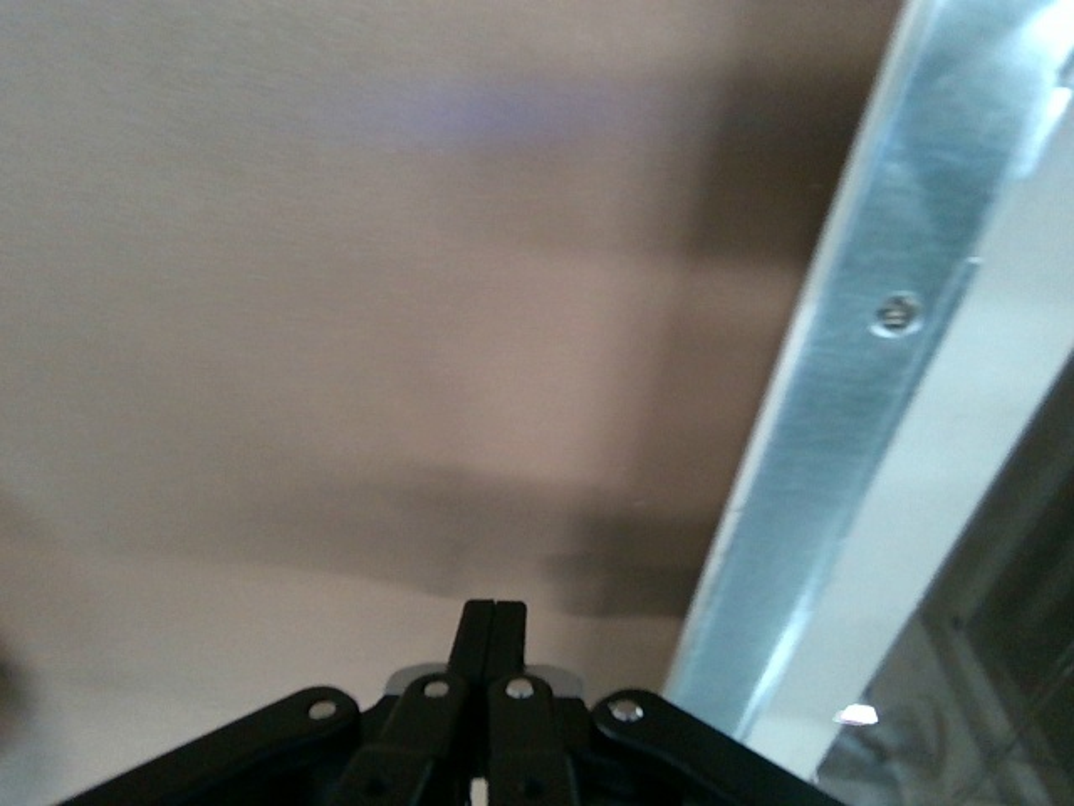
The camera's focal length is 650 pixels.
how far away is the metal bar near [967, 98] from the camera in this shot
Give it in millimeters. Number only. 83
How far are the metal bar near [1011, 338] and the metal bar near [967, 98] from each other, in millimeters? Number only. 60
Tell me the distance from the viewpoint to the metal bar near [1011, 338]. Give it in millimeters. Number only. 124
